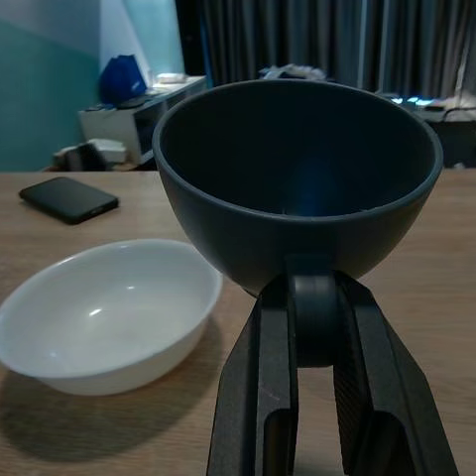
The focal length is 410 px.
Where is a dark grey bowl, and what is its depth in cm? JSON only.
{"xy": [278, 169], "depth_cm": 17.1}
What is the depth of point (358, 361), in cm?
7.4
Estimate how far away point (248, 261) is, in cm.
10.8
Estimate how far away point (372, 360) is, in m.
0.07
